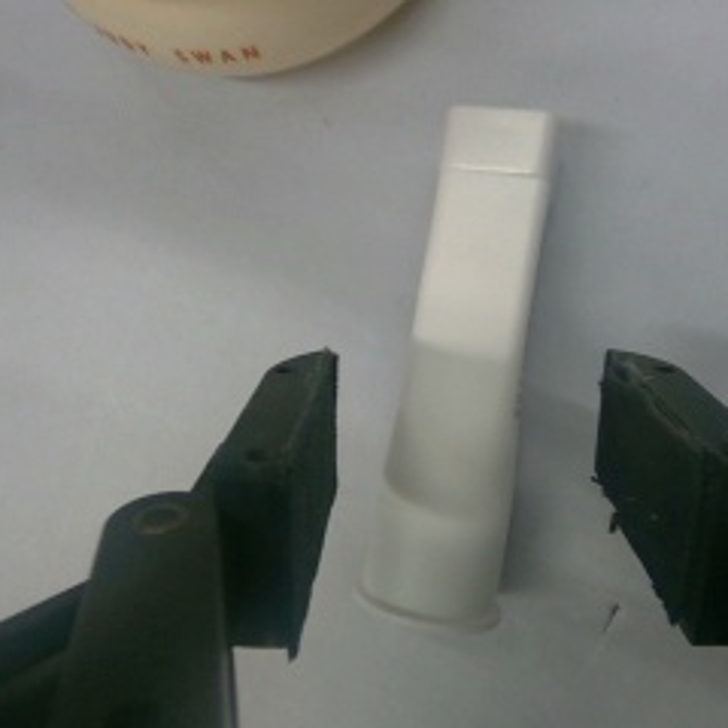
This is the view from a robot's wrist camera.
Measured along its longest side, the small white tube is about 8.6 centimeters.
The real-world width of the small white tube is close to 1.9 centimeters.
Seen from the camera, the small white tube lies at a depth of 11.2 centimeters.
